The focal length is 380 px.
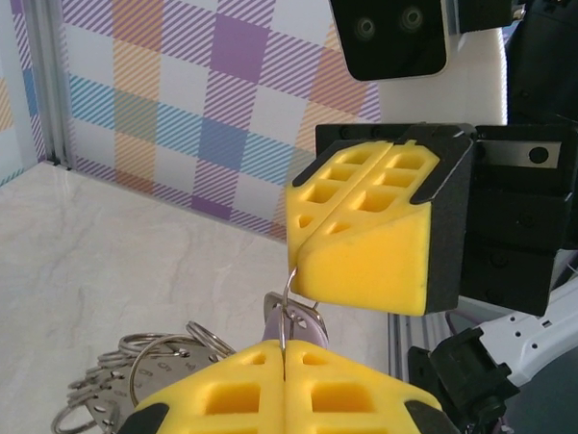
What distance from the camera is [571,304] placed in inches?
15.59

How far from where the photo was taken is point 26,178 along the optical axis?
67.6cm

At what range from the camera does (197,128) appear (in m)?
0.705

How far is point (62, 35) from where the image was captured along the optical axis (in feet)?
2.127

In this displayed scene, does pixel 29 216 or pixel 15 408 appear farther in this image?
pixel 29 216

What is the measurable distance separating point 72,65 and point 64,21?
0.074 metres

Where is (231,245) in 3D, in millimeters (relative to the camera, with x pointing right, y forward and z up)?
(-104, 678, -52)

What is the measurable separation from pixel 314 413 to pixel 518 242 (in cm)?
11.5

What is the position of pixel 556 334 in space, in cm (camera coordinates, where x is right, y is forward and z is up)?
(27.9, 39.4, -12.2)

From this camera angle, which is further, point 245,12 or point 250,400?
point 245,12

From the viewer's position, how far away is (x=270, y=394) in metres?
0.066

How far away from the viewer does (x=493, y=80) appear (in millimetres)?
144

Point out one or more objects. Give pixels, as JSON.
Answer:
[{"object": "key", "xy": [301, 319]}]

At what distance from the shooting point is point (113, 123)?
2.404 ft

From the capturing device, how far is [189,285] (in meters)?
0.584

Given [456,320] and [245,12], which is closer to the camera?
[245,12]

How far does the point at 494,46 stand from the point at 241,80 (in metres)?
0.552

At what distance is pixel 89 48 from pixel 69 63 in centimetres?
5.8
